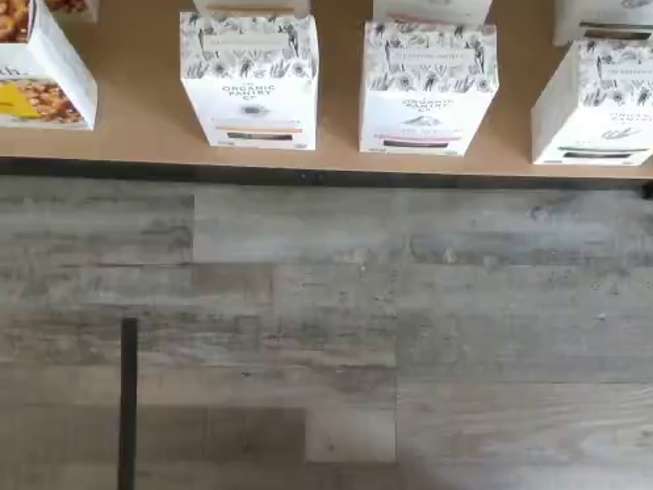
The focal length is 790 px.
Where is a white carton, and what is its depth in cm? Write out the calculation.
Pixel: (250, 67)
Edge pixels: (181, 80), (317, 83)
Size in the image = sqrt((317 - 181)^2 + (83 - 80)^2) = 136 px
True size: about 12.3 cm
Depth = focal length * true size / size in the image = 790 * 12.3 / 136 = 71.4 cm
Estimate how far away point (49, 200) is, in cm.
95.8
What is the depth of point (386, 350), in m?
0.944
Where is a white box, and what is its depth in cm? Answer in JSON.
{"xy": [618, 100], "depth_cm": 72.0}
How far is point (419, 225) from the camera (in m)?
0.964
